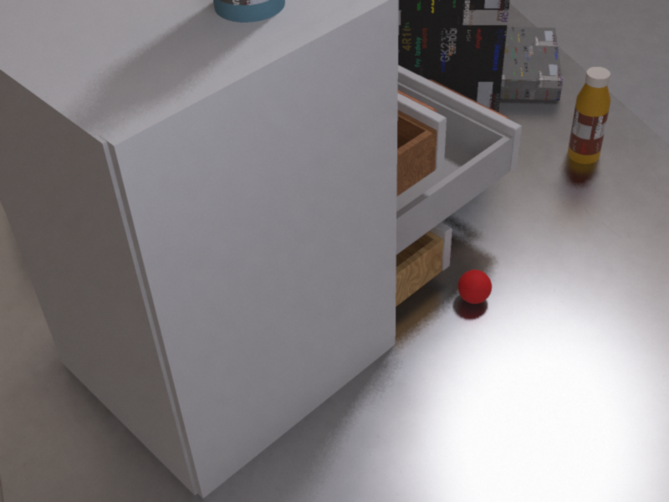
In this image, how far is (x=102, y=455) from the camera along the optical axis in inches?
37.28

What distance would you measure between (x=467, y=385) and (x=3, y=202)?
51.3 cm

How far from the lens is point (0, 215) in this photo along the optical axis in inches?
48.63

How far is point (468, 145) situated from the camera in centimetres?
111.7

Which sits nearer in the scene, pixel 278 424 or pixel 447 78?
pixel 278 424

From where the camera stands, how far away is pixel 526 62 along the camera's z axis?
1400 millimetres

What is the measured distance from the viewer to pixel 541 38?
4.755ft

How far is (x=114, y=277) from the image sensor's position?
742 mm

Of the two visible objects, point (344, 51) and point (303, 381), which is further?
point (303, 381)

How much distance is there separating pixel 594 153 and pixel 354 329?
499 millimetres

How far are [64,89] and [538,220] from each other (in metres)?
0.700

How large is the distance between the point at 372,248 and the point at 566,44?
8.186 feet

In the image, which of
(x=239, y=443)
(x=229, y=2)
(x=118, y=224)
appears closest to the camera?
(x=118, y=224)

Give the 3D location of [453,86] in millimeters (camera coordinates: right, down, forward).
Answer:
(168, -232, 1291)

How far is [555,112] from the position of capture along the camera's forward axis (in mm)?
1359

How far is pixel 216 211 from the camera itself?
0.714 m

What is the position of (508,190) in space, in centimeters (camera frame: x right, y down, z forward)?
(23.4, -8.2, 123.2)

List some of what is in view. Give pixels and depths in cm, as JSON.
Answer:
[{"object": "bottle", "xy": [590, 117], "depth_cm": 121.5}]
